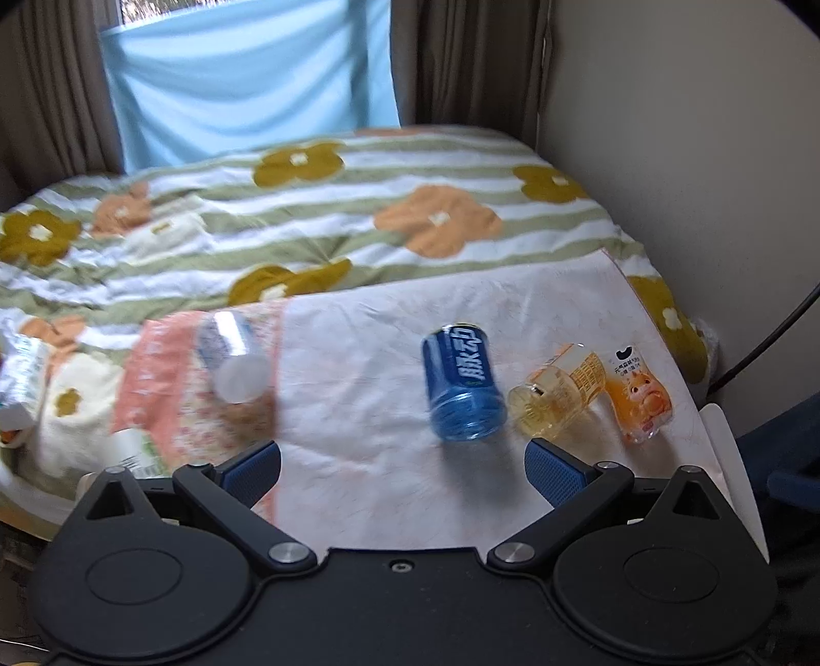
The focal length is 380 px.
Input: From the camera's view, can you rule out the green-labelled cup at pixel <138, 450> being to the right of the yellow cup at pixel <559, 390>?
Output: yes
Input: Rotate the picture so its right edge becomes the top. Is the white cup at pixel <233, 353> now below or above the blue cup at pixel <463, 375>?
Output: below
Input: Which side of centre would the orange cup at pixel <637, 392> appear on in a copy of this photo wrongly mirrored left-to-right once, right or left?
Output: left
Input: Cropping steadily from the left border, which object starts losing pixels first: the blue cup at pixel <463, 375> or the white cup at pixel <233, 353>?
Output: the white cup
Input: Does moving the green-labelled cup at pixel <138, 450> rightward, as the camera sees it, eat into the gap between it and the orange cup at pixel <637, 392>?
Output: yes
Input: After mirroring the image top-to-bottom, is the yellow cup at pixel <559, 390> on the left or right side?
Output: right
